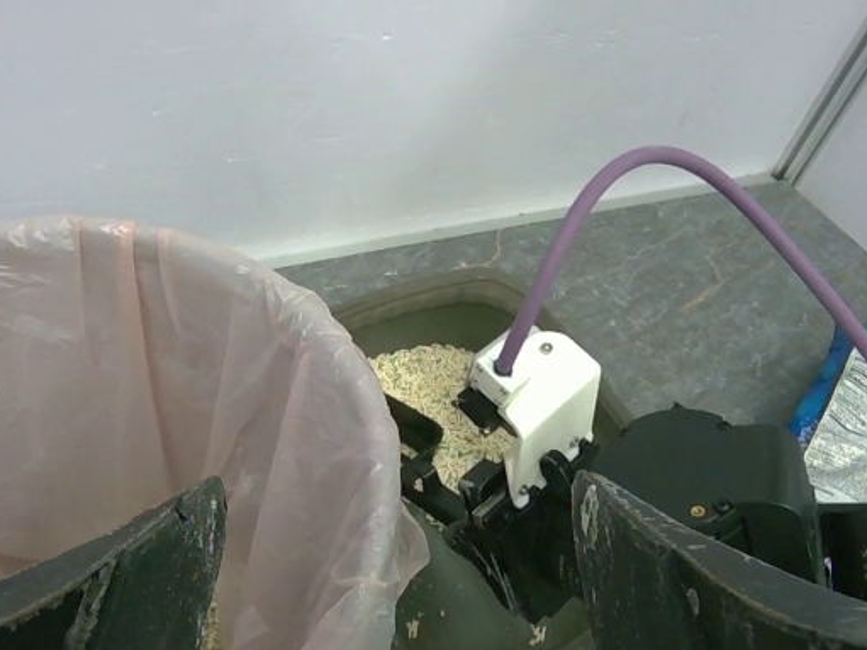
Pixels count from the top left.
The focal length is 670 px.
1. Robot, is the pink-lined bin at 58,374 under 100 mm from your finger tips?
No
